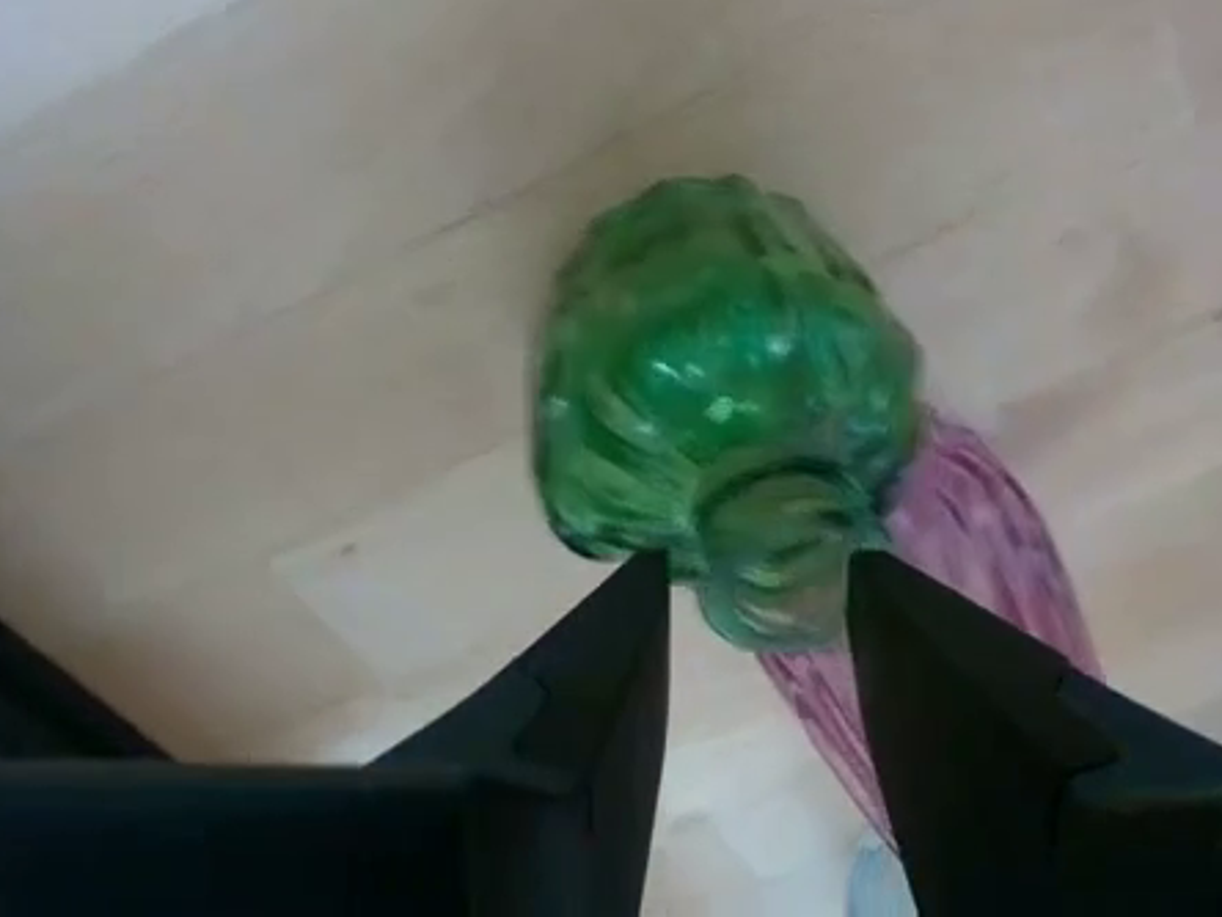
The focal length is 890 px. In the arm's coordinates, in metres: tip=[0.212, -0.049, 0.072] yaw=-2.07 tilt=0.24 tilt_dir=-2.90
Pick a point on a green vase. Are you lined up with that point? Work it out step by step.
Green vase: at (727, 403)
Going straight down, the gripper lands at: (729, 514)
Gap right in the image ≈ 0.001 m
Gap up in the image ≈ 0.012 m
Image right, in the arm's axes = (cos(yaw), sin(yaw)) = (cos(-2.07), sin(-2.07)) = (-0.479, -0.878)
Image up, in the arm's axes = (-sin(yaw), cos(yaw)) = (0.878, -0.479)
Move = gap right × image right + gap up × image up = 0.001 × (-0.479, -0.878) + 0.012 × (0.878, -0.479) = (0.010, -0.007) m
New position = tip + move = (0.212, -0.049) + (0.010, -0.007) = (0.222, -0.056) m
Distance to move = √(0.010² + (-0.007)²) = 0.012 m
Lined up (within 0.02 m)? 0.012 < 0.02, so yes
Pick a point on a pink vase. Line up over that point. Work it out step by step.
Pink vase: at (956, 546)
Going straight down, the gripper lands at: (729, 514)
Gap right in the image ≈ 0.052 m
Gap up in the image ≈ -0.034 m
Image right, in the arm's axes = (cos(yaw), sin(yaw)) = (cos(-2.07), sin(-2.07)) = (-0.479, -0.878)
Image up, in the arm's axes = (-sin(yaw), cos(yaw)) = (0.878, -0.479)
Move = gap right × image right + gap up × image up = 0.052 × (-0.479, -0.878) + (-0.034) × (0.878, -0.479) = (-0.055, -0.029) m
New position = tip + move = (0.212, -0.049) + (-0.055, -0.029) = (0.157, -0.078) m
Distance to move = √((-0.055)² + (-0.029)²) = 0.062 m
Lined up to begin with (within 0.02 m)? 0.062 ≥ 0.02, so no
